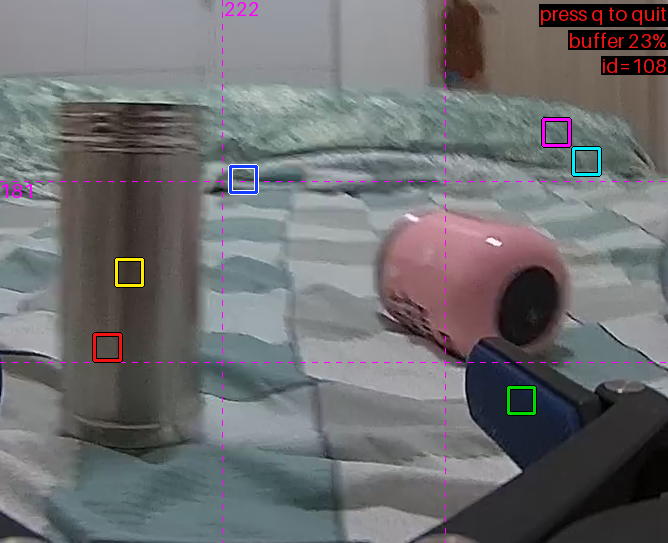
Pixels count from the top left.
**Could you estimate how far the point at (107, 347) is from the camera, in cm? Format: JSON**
{"answer_cm": 28.5}

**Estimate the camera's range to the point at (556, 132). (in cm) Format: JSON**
{"answer_cm": 125.1}

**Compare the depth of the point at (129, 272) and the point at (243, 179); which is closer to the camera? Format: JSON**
{"answer": "point at (129, 272)"}

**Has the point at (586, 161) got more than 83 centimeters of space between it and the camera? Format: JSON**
{"answer": true}

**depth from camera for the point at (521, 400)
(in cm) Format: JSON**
{"answer_cm": 12.7}

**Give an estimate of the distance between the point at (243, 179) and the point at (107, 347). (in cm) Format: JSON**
{"answer_cm": 82.9}

